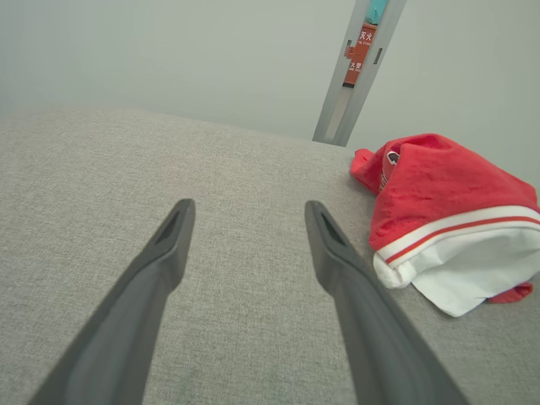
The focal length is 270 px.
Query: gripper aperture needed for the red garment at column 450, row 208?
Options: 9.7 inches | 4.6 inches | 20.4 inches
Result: 4.6 inches
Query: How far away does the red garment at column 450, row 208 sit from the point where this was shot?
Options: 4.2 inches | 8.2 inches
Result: 8.2 inches
